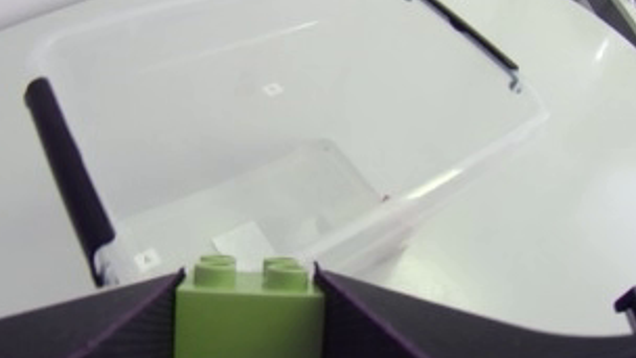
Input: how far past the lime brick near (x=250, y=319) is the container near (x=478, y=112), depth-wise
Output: about 0.25 m
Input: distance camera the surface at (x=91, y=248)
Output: about 0.16 m
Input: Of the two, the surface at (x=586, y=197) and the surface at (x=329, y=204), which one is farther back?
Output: the surface at (x=586, y=197)
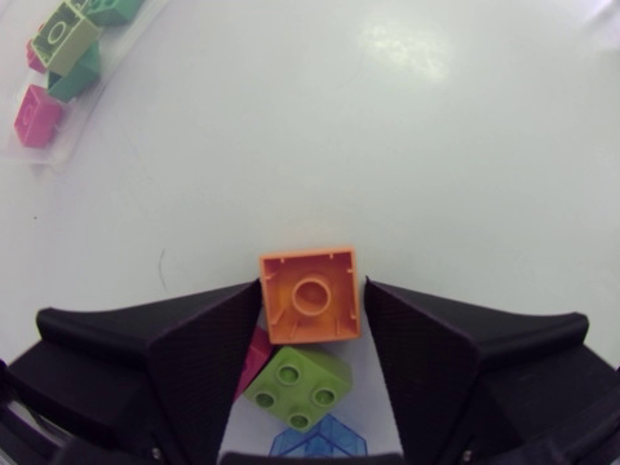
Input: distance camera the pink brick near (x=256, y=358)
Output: about 0.10 m
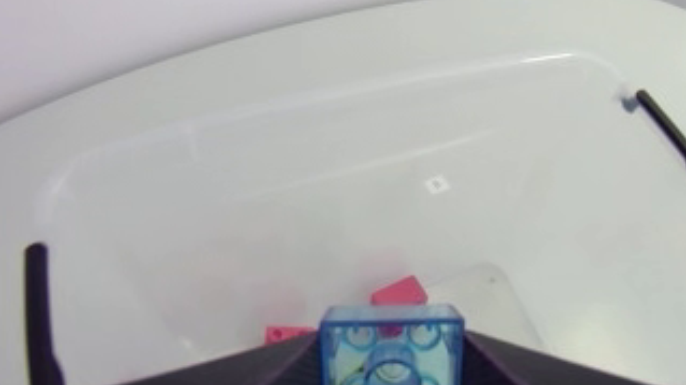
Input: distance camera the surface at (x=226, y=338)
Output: about 0.31 m
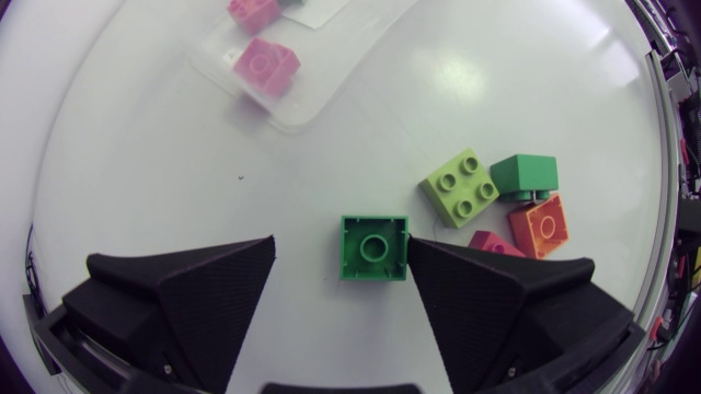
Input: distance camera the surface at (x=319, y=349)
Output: about 0.13 m
